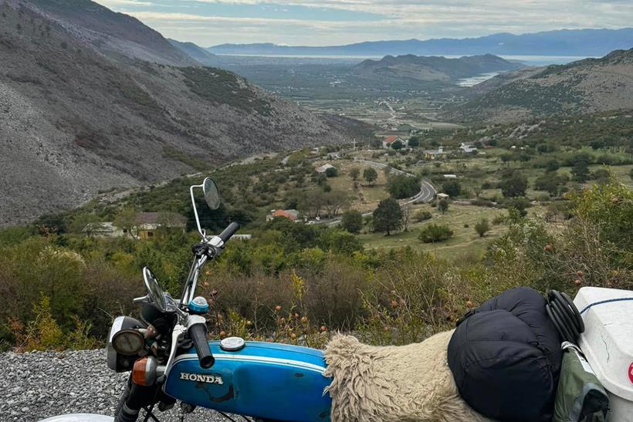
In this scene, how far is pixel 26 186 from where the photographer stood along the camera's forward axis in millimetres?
50625

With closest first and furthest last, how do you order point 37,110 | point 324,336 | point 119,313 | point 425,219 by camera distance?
point 324,336
point 119,313
point 425,219
point 37,110

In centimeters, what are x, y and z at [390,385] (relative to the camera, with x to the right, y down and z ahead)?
(32, 75, 219)

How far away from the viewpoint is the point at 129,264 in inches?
532

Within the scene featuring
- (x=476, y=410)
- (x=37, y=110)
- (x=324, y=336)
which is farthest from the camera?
(x=37, y=110)

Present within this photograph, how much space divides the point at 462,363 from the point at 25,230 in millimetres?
32899

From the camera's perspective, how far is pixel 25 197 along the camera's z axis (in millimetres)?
48562

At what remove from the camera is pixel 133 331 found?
2074 millimetres

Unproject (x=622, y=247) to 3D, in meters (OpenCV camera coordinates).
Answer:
(3.80, 0.45, 6.30)

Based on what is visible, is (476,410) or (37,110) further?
(37,110)

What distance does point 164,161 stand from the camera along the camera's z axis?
7350cm

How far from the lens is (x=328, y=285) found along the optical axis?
380 inches

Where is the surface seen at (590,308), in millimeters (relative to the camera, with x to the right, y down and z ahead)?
(1146, 407, 2125)

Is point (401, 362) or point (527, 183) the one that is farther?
point (527, 183)

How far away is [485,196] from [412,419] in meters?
53.2

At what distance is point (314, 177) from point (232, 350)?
199ft

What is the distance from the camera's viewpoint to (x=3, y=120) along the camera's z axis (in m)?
59.2

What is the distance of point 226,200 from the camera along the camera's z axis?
46.4m

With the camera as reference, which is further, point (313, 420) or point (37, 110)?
point (37, 110)

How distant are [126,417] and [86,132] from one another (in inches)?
2939

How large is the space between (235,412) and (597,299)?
1.64 m

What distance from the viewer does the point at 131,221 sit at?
33312 millimetres

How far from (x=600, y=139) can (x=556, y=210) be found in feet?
211
